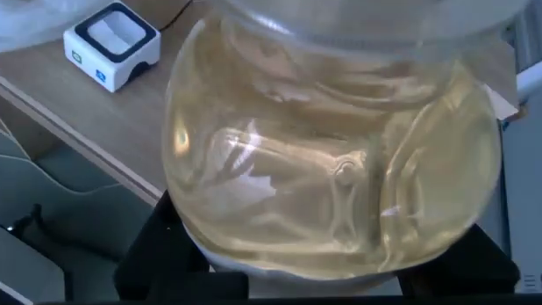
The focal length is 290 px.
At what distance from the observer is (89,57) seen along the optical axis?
1.366 feet

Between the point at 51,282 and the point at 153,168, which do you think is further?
the point at 51,282

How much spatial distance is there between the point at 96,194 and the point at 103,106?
26.37 inches

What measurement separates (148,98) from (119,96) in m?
0.044

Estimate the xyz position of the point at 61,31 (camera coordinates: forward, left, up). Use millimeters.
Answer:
(408, 303, 176)

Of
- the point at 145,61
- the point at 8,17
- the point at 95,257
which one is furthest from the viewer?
the point at 95,257

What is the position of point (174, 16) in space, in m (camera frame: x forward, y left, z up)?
(0.580, 0.198, 0.278)

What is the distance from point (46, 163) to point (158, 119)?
75.5 cm

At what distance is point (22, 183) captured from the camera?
36.02 inches

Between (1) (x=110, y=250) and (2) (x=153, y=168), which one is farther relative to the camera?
(1) (x=110, y=250)

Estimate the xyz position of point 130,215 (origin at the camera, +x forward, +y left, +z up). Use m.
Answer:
(1.004, 0.494, -0.222)

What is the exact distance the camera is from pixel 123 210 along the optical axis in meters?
1.001

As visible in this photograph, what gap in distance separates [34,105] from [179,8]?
0.333m

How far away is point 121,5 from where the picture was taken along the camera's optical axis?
457 mm

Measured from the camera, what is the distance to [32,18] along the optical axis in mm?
385

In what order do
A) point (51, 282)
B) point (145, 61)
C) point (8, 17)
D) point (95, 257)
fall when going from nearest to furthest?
point (8, 17) → point (145, 61) → point (51, 282) → point (95, 257)

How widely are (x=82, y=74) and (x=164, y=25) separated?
18.9 cm

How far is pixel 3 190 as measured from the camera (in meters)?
0.889

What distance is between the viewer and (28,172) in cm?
93.2

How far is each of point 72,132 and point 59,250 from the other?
686 mm

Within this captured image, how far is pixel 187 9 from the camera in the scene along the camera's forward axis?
600 mm

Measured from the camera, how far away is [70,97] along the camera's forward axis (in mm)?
434

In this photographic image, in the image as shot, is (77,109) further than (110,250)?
No
